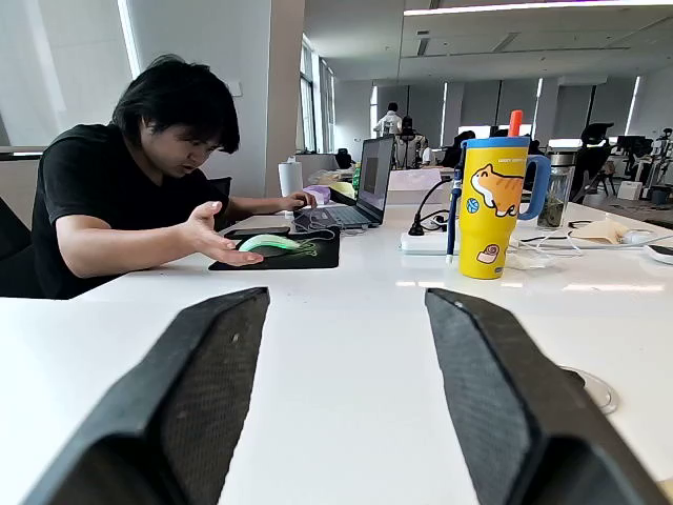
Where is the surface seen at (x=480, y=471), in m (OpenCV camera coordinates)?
(0.028, 0.040, 0.065)

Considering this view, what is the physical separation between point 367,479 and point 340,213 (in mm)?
910

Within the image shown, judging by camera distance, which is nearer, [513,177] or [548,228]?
[513,177]

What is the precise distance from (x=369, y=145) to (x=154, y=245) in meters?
0.725

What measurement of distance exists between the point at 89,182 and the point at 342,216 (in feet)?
2.034

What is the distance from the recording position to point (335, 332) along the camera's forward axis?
1.165 ft

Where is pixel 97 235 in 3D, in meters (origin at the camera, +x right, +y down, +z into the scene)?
(-0.413, -0.068, 0.536)

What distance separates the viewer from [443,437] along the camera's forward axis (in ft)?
0.722

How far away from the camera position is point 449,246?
1.773 feet

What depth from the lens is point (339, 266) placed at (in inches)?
22.72

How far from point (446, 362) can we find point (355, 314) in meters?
0.315

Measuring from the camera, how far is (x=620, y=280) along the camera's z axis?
1.579ft

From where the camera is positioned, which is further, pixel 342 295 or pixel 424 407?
pixel 342 295

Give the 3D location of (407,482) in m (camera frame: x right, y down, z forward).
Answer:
(0.038, 0.123, 0.190)

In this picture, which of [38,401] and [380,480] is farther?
[38,401]

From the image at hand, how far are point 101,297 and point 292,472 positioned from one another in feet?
1.399

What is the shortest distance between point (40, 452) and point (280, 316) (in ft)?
0.770

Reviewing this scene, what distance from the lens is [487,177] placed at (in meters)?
0.452

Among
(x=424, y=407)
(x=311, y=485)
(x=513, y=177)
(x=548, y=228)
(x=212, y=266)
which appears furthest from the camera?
(x=548, y=228)

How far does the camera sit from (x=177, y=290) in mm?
482

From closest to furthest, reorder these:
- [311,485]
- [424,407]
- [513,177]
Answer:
1. [311,485]
2. [424,407]
3. [513,177]

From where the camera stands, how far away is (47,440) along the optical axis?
223 mm

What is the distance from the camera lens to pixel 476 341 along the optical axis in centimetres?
6.6
